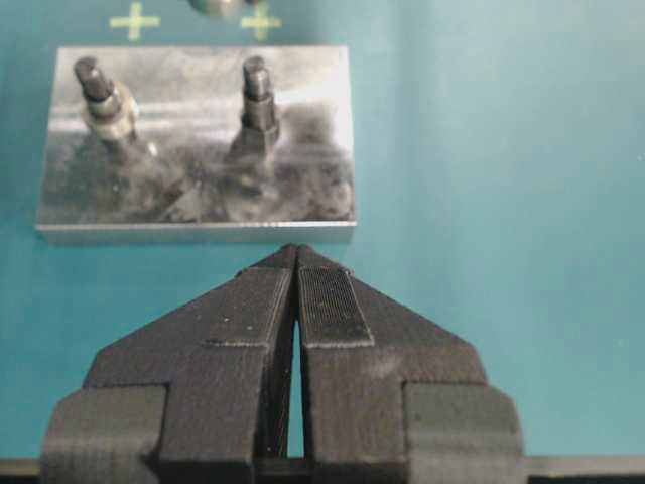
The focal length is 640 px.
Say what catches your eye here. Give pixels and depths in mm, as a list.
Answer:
- plate (202, 193): 296 mm

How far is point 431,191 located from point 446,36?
9.5 centimetres

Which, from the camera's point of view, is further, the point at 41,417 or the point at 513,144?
the point at 513,144

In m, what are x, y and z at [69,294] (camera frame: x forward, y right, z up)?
(0.299, -0.113, -0.027)

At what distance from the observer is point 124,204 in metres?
0.294

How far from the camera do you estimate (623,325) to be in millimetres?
302

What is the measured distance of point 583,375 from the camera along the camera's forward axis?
29.3 centimetres

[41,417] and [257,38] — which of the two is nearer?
[41,417]

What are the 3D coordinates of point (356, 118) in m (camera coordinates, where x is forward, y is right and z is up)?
(0.336, 0.024, 0.063)

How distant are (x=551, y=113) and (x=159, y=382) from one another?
0.310 meters

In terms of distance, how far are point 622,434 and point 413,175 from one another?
153mm

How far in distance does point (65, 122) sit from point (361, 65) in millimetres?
156

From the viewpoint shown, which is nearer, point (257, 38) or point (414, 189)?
point (414, 189)

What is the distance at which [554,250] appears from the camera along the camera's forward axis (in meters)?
0.314

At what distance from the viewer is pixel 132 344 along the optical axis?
0.297 feet

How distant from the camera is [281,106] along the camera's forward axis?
12.34 inches

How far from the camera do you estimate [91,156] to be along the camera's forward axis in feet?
0.989

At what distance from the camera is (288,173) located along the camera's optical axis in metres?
0.301
